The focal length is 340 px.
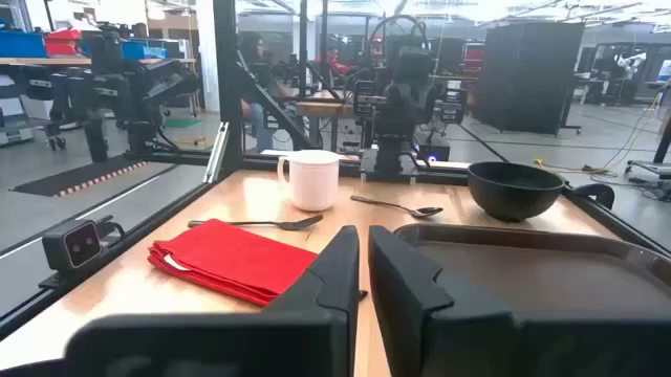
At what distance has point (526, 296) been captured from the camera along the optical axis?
0.372m

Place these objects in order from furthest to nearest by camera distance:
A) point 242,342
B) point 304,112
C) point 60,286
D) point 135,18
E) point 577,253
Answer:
point 135,18
point 304,112
point 577,253
point 60,286
point 242,342

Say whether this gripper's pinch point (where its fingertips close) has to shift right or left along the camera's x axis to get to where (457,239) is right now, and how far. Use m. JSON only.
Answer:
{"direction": "right", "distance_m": 0.166}

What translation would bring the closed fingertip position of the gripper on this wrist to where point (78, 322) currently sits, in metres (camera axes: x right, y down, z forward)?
(-0.254, 0.110, 0.209)

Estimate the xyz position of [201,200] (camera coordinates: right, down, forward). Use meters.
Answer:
(-0.239, 0.025, 0.608)

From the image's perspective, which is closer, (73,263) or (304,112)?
(73,263)

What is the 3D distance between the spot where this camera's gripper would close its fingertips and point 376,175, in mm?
632

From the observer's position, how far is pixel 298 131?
2.419 feet

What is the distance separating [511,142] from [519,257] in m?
4.301

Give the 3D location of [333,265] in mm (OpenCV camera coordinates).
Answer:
(0, 17, 74)

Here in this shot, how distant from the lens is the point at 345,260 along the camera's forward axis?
7.7cm

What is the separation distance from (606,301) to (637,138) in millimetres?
5036

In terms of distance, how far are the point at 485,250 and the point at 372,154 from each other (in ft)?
1.162

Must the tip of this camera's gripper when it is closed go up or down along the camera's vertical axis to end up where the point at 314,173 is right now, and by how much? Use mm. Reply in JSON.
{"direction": "up", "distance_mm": 40}

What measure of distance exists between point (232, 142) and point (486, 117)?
475.5cm

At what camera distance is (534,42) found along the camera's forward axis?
4272mm

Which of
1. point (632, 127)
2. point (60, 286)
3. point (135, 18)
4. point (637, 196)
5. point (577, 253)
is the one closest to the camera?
point (60, 286)

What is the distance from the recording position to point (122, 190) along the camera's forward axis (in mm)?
2742

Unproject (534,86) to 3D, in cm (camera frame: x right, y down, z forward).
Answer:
(262.4, -132.2, 442.5)

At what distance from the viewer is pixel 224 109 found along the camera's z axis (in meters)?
0.743

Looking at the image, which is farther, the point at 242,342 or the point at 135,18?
the point at 135,18

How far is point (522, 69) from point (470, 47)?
0.735 metres

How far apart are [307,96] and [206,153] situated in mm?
1416

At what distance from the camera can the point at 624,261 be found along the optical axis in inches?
17.65

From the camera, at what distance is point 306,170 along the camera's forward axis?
53.9cm

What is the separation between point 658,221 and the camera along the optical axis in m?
2.468
